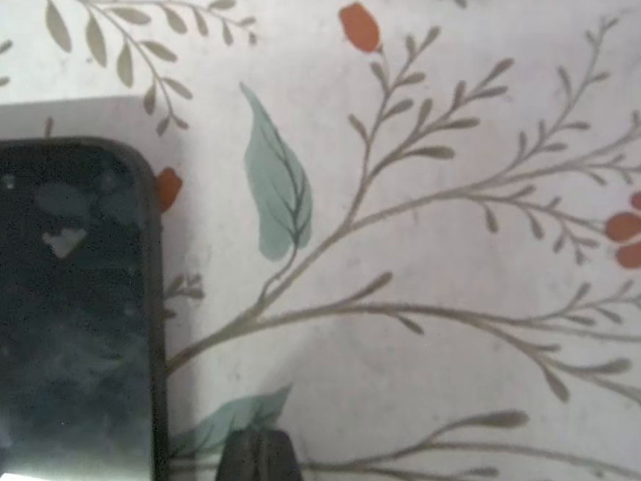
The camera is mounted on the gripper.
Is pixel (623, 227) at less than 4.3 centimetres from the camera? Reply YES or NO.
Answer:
NO
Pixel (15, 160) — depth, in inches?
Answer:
3.4
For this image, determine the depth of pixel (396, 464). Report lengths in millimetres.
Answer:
103
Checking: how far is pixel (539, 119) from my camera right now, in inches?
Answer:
3.8
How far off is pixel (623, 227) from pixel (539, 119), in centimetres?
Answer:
2.4
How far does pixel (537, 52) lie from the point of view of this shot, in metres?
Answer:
0.095
